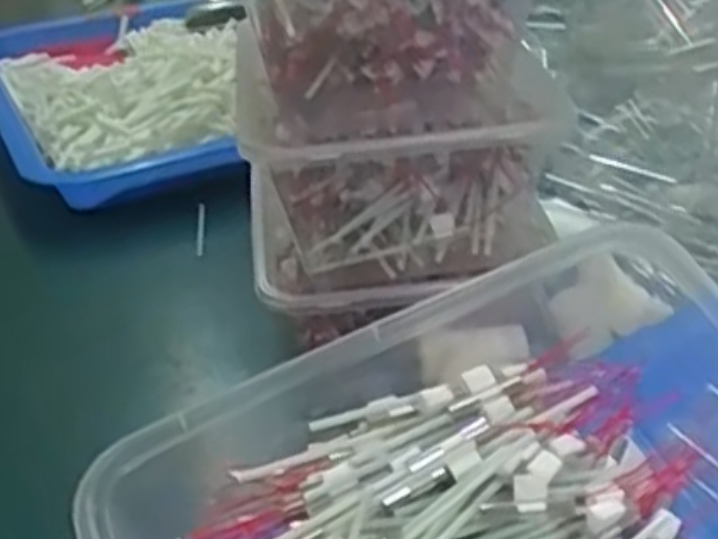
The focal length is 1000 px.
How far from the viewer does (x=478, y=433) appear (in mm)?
261

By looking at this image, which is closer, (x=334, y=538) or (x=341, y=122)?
(x=334, y=538)

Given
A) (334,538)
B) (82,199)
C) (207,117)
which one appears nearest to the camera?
(334,538)

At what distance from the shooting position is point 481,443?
257mm

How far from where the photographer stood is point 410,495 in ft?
0.835

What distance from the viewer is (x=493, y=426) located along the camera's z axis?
0.263 metres

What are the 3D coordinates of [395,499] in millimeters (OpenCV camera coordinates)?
(9, 58, 254)

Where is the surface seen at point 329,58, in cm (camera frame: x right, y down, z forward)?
(-1.1, -7.8, 37.0)

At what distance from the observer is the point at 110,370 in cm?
50.3

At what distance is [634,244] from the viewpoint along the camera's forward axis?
28.6 centimetres

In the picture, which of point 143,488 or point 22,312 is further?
point 22,312

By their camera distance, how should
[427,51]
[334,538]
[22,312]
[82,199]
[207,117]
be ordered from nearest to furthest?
[334,538] < [427,51] < [22,312] < [82,199] < [207,117]

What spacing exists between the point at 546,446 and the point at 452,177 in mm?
158

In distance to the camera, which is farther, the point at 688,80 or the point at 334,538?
the point at 688,80

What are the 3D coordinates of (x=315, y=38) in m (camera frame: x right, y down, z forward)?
(-0.016, -0.085, 0.365)

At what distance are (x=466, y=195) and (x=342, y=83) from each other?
0.217 ft

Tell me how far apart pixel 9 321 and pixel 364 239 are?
22.5 cm

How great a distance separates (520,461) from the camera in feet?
0.831

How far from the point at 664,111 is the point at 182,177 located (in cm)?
28.0

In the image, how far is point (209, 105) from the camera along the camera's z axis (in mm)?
641

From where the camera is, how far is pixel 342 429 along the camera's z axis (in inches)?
10.47
